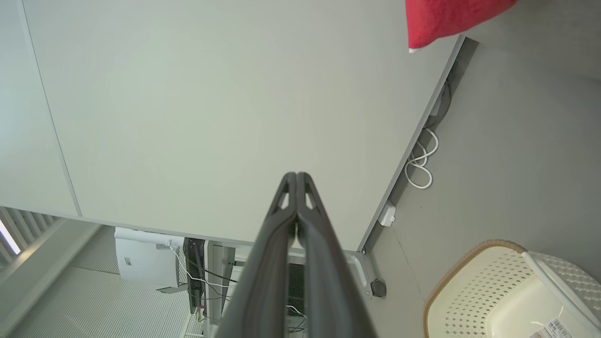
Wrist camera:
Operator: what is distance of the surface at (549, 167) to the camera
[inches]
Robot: Depth: 16.4in.
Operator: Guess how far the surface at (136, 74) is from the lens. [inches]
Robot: The camera is 24.7in from the surface at (136, 74).
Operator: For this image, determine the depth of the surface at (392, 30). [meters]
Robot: That's 0.593m.
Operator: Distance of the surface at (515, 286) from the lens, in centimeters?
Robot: About 41.7cm from the camera.
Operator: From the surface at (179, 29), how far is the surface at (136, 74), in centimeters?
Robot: It's about 18.0cm.
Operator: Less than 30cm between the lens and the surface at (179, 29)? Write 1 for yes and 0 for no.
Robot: 0
